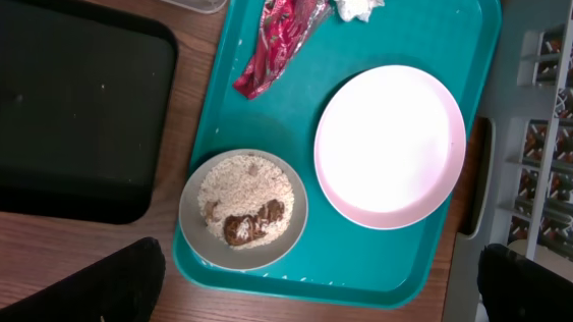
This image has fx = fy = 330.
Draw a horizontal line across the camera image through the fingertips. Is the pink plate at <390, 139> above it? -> Yes
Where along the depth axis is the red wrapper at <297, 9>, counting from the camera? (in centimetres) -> 32.8 centimeters
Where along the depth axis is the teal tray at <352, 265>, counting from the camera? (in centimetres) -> 40.1 centimeters
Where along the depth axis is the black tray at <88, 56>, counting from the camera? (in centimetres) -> 30.7 centimeters
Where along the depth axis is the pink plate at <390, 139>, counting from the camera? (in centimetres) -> 38.8 centimeters
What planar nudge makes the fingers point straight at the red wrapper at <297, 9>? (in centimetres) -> Left 2.5 centimeters, up 4.3 centimeters
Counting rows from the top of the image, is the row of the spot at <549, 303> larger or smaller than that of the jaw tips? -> Larger
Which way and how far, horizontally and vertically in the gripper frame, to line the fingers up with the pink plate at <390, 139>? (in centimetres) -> Right 7.9 centimeters, down 9.8 centimeters
